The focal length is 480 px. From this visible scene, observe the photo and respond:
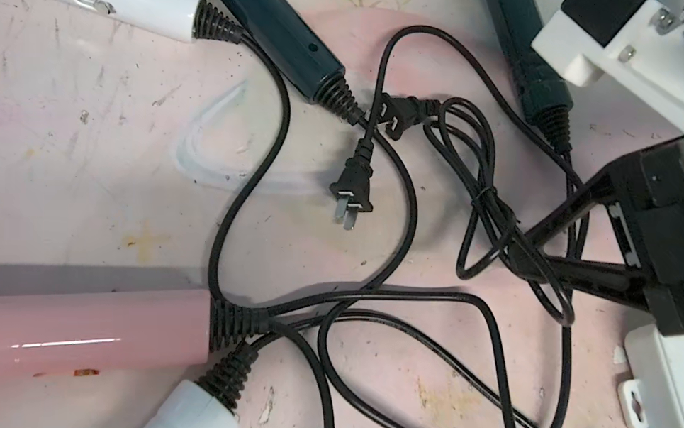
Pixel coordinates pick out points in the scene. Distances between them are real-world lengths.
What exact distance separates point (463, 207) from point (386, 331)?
0.090 meters

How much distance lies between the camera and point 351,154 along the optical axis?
304 mm

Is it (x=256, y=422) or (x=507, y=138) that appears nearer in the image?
(x=256, y=422)

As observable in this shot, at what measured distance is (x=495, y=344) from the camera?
9.75 inches

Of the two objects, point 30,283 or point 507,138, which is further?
point 507,138

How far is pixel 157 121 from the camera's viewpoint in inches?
11.40

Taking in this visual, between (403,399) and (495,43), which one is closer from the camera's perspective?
(403,399)

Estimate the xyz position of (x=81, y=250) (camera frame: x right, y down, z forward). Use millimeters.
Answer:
(-134, 17, 258)

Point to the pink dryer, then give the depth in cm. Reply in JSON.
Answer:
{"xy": [35, 343], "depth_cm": 21.1}

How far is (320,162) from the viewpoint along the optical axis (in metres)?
0.298

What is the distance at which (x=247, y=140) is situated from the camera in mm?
296

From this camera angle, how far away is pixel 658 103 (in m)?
0.174

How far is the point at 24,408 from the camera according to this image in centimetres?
23.2

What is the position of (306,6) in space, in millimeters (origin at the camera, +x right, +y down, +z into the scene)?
(-26, -142, 339)

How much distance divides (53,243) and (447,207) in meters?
0.221

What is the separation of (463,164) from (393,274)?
0.079m

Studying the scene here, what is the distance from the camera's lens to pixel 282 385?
0.252 metres

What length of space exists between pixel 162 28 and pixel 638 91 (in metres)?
0.266
